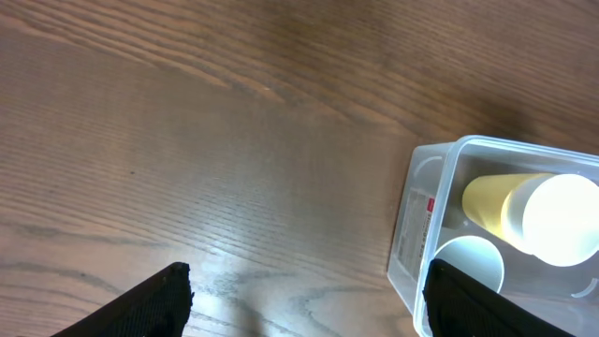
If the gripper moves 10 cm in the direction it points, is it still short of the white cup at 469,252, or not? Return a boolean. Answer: true
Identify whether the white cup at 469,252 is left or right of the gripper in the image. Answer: right
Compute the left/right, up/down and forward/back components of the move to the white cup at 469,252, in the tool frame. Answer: 15.7 cm right, 12.2 cm down, 14.9 cm forward
